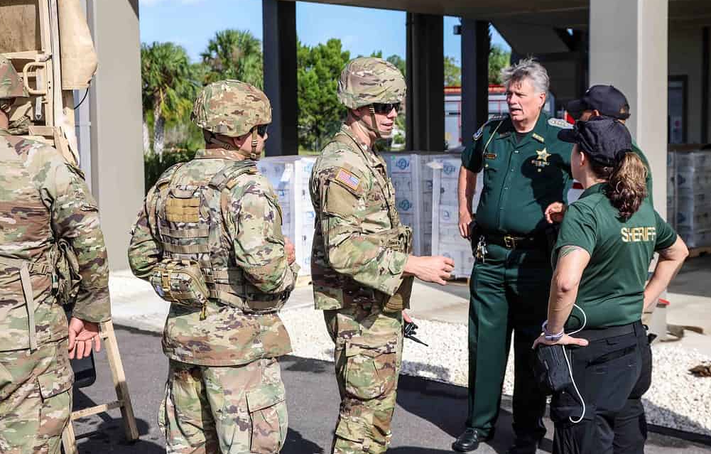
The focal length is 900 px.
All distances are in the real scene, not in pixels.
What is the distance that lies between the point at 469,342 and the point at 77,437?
2.31 meters

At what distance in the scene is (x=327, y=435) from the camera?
517 cm

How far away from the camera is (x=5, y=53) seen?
185 inches

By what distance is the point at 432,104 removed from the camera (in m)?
18.1

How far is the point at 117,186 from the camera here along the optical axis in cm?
1100

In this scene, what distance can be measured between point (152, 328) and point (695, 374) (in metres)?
4.64

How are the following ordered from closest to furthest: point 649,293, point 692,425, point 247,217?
point 247,217 < point 649,293 < point 692,425

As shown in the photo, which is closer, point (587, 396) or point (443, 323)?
point (587, 396)

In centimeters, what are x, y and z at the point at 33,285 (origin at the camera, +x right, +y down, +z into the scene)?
(-121, 22, 336)

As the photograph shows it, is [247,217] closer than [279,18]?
Yes

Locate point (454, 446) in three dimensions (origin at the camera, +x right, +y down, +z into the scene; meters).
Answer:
(0.54, 1.18, 4.84)

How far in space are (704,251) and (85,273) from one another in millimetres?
9640

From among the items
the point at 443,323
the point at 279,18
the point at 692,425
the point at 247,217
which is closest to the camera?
the point at 247,217

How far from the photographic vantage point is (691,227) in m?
11.4

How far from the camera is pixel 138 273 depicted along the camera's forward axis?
3.53 metres

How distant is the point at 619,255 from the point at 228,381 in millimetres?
1513

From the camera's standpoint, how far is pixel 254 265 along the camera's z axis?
3208 millimetres

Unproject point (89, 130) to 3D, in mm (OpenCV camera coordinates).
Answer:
(-3234, -1176, 10896)

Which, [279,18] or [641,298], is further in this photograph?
[279,18]

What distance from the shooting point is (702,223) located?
11571 millimetres

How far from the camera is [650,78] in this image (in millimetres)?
6853

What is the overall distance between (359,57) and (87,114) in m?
7.81

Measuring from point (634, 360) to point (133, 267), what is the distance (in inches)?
77.7
